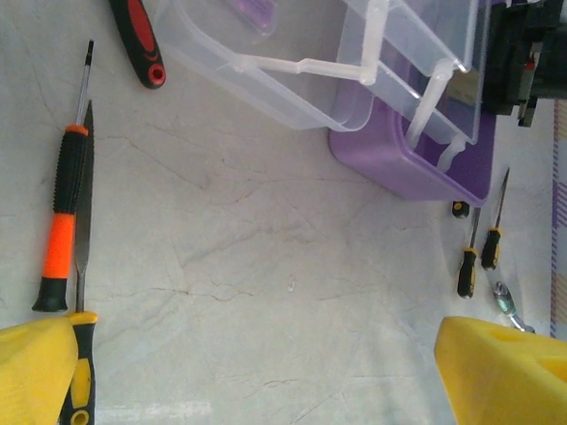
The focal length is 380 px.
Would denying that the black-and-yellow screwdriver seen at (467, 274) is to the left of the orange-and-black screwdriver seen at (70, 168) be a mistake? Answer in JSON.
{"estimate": "no"}

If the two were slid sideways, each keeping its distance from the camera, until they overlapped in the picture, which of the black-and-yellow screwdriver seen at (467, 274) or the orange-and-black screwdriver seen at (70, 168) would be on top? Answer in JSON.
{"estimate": "the orange-and-black screwdriver"}

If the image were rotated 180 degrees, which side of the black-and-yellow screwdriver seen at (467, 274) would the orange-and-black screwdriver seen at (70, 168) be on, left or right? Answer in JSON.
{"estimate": "right"}

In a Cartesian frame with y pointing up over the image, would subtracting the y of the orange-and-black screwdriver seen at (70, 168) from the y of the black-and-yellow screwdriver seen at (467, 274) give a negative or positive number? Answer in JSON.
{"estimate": "negative"}

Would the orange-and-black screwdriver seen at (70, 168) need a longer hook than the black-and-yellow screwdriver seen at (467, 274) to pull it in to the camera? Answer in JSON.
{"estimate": "no"}

